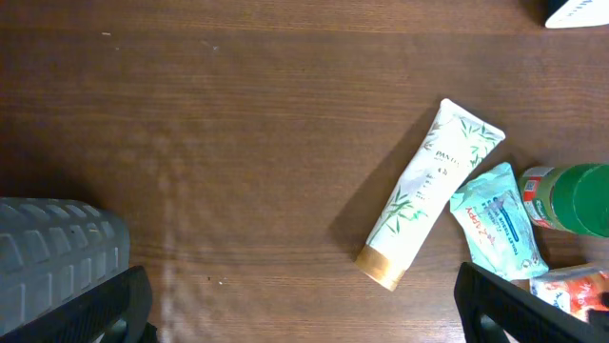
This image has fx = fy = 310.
* **TCP advance needed to reach the tube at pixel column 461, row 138:** 24.3 centimetres
* **L/R of the tube w.r.t. gripper:** right
